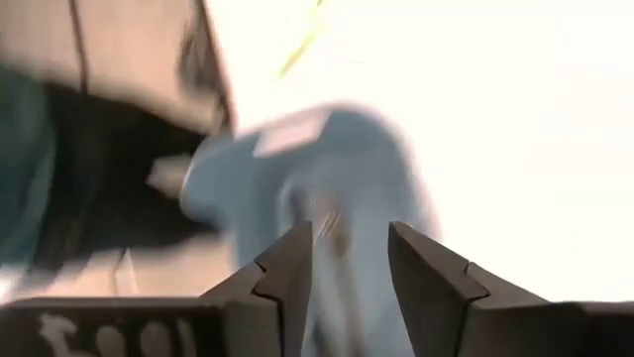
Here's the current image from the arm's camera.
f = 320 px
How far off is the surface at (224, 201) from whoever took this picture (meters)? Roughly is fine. 0.29 meters
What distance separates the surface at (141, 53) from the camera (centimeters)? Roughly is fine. 176 centimeters
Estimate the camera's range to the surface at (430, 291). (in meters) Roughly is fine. 0.07 meters
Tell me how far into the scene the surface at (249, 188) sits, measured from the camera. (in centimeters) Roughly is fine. 32 centimeters
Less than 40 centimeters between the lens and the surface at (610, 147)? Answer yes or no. yes
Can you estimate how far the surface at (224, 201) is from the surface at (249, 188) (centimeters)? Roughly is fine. 3 centimeters
